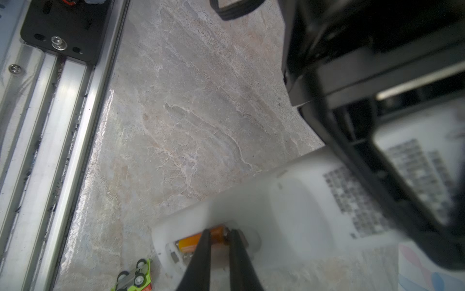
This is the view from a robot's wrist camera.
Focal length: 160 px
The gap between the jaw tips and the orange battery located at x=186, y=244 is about 1.1 in.
